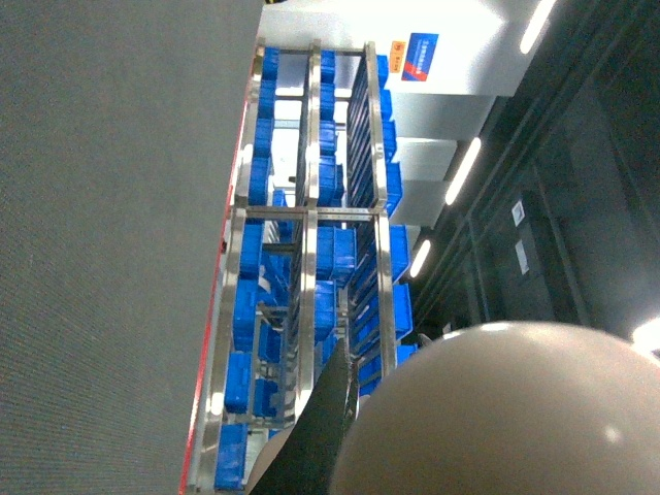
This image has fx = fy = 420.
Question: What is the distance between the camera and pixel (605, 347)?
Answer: Around 0.072 m

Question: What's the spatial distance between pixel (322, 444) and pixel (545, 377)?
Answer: Around 0.043 m

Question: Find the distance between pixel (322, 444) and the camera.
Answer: Around 0.081 m

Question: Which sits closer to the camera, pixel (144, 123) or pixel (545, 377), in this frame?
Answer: Pixel (545, 377)

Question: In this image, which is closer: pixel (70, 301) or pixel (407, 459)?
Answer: Pixel (407, 459)

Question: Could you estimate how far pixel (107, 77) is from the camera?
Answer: Around 0.306 m

